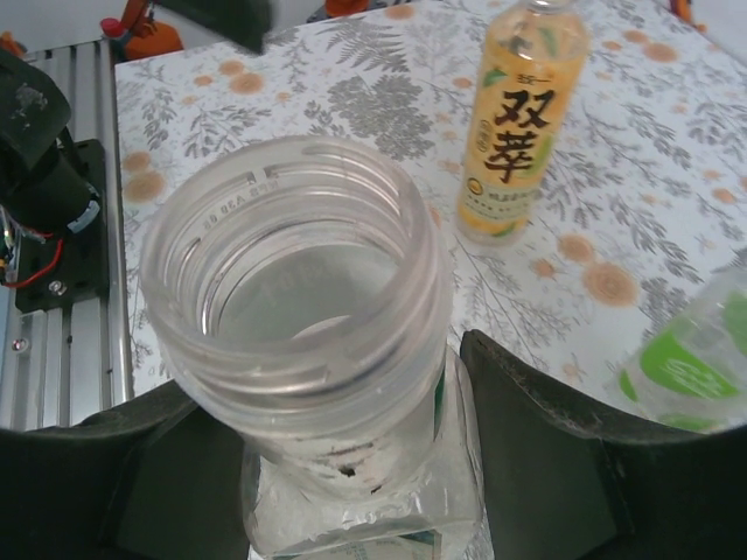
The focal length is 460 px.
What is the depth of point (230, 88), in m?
0.536
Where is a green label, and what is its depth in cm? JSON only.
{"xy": [670, 366], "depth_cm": 25.4}
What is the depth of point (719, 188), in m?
0.430
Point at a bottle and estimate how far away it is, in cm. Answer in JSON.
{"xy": [535, 53], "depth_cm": 25.8}
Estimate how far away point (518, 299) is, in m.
0.370
